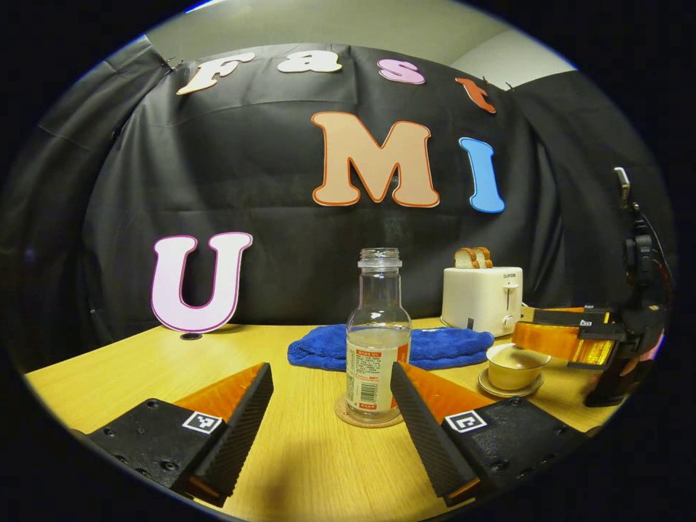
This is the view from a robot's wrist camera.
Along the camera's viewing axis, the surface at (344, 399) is 0.231 m out.
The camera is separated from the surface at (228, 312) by 0.463 m.
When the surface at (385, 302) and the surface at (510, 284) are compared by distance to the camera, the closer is the surface at (385, 302).
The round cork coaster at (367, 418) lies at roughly 0.171 m from the camera.
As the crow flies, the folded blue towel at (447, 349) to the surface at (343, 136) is 0.590 m.
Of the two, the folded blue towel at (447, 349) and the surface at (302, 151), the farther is the surface at (302, 151).
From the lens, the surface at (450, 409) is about 0.079 m away.
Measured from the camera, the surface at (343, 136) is 0.529 m away.
